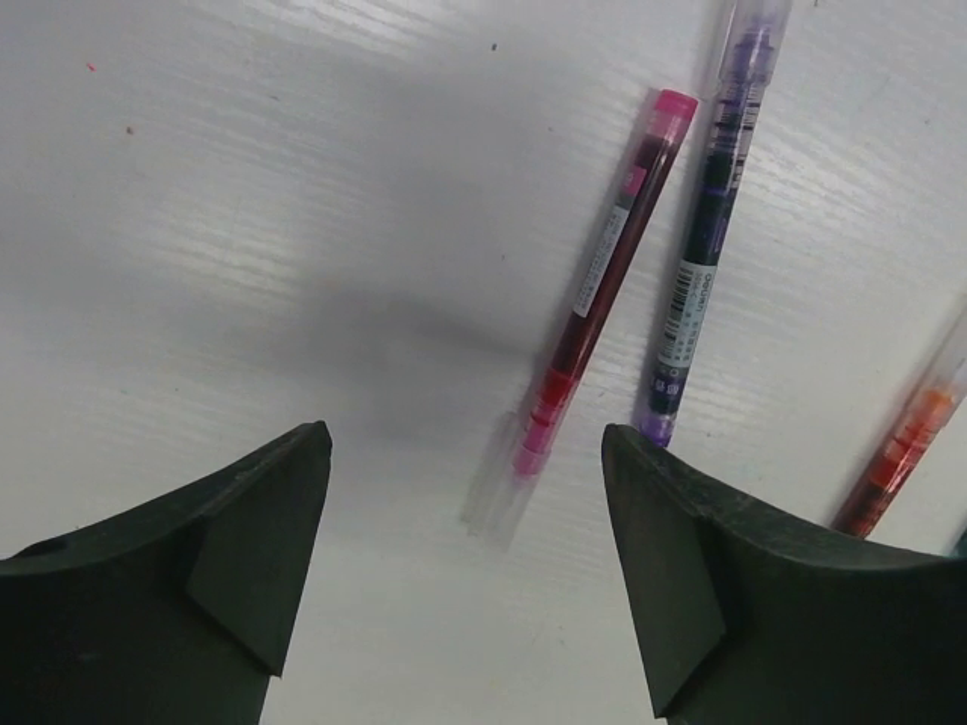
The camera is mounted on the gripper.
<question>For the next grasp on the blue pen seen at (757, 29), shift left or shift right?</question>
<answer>Right</answer>
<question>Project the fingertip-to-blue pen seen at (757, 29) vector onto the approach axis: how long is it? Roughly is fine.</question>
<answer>Around 67 millimeters</answer>
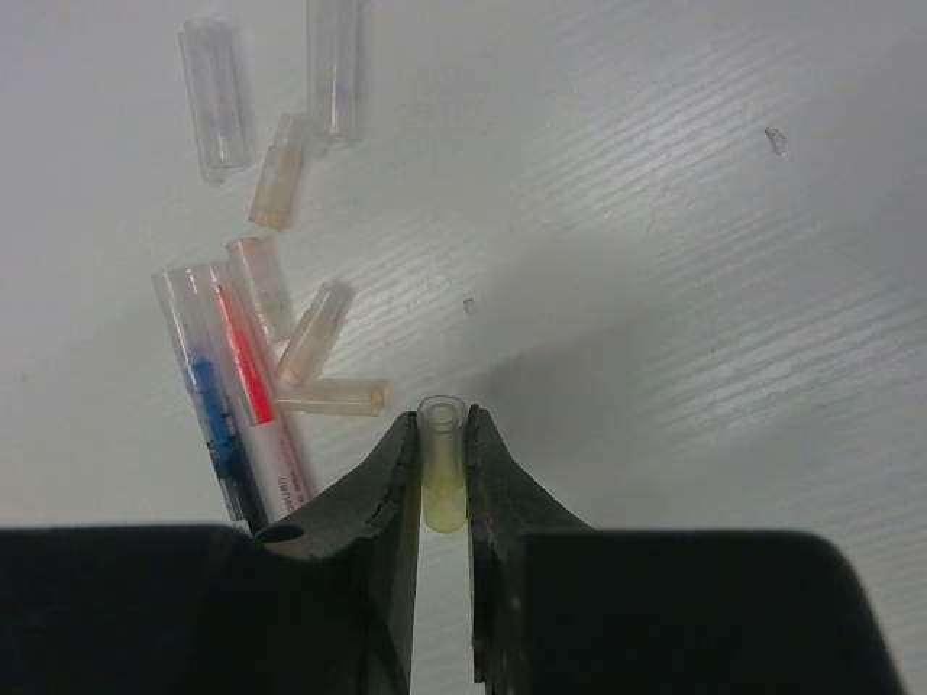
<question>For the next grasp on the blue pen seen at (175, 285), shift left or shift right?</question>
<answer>Left</answer>
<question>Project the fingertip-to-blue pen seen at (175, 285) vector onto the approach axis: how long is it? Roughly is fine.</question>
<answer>Around 54 millimeters</answer>
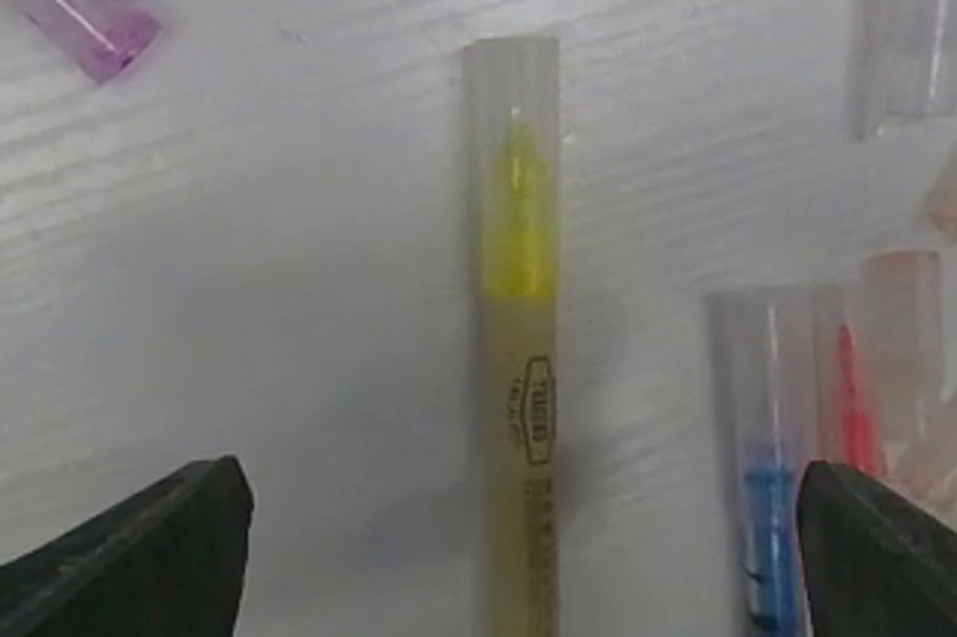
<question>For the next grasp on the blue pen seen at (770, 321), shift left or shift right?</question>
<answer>Right</answer>
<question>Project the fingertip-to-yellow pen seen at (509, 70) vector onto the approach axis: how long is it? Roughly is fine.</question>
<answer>Around 64 millimeters</answer>
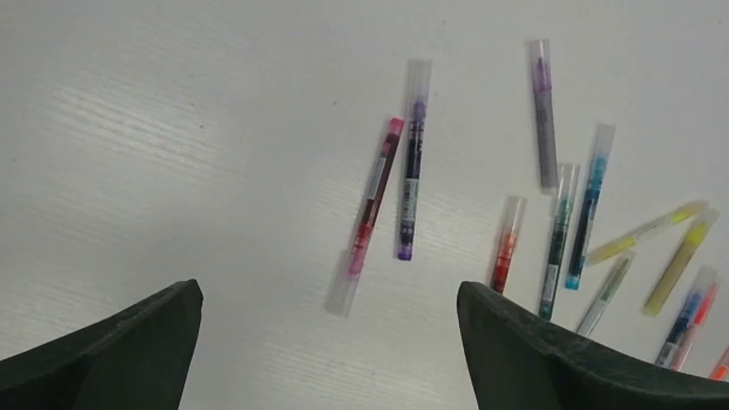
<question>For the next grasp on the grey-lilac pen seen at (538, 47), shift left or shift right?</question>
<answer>Right</answer>
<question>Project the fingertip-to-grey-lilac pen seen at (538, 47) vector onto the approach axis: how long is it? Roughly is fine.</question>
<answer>Around 261 millimeters</answer>
